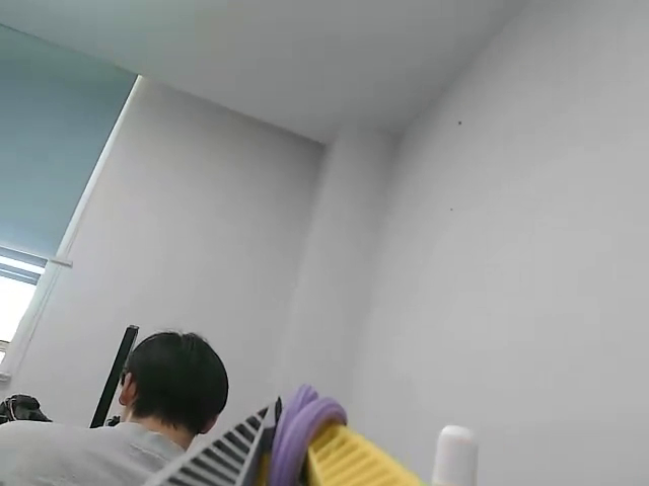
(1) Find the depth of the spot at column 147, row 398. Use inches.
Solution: 28.1
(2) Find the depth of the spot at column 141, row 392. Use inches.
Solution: 28.2
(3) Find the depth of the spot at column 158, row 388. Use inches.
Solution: 28.3
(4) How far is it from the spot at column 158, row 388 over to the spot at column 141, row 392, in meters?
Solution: 0.026
